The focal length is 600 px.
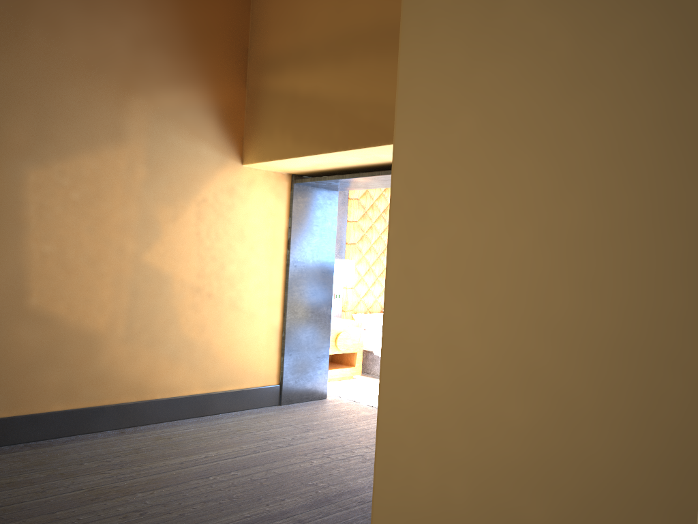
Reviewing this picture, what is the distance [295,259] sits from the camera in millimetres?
5773

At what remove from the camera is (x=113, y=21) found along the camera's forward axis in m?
4.51

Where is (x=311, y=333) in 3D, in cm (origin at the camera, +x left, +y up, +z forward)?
(37, -58, 596)

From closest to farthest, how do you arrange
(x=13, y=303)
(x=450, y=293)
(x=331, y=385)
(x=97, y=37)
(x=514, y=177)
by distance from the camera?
(x=514, y=177)
(x=450, y=293)
(x=13, y=303)
(x=97, y=37)
(x=331, y=385)

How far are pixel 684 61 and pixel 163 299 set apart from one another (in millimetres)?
4725

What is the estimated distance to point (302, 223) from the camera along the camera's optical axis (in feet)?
19.1

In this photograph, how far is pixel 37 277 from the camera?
424 centimetres

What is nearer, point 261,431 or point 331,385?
point 261,431

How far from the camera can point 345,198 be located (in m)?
7.81

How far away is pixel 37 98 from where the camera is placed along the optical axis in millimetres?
4174

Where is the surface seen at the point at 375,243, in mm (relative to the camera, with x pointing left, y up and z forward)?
(-366, 418, 8208)

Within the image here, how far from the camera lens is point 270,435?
4.75 meters

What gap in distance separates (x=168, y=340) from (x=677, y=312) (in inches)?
188

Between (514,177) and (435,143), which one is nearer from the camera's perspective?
(514,177)

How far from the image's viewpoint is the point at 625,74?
1.96ft

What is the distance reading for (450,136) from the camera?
0.75 m

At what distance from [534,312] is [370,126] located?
3720 mm

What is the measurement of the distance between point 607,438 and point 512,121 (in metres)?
0.35

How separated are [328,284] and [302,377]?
3.15ft

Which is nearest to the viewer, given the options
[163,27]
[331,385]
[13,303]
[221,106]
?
[13,303]

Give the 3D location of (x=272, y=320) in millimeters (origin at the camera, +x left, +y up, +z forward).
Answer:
(719, -427, 5669)

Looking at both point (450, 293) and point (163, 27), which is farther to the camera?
point (163, 27)

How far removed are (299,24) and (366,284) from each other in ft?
13.0
